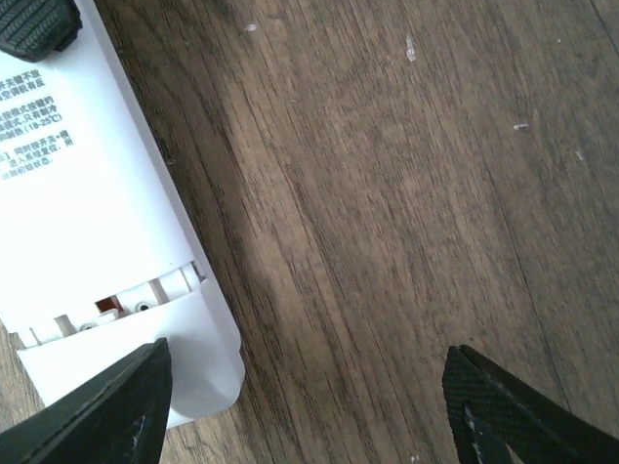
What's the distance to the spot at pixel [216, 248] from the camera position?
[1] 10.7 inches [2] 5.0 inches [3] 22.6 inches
[2]
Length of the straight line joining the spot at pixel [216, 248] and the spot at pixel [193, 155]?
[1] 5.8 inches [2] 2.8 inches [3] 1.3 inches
[3]
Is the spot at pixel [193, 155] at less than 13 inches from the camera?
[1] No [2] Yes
[2]
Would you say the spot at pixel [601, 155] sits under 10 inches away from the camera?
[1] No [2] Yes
[2]
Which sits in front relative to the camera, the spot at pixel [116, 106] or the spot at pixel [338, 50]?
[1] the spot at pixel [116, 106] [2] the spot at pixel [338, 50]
[1]
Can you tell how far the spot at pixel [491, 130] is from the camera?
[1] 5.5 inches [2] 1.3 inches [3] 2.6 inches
[1]
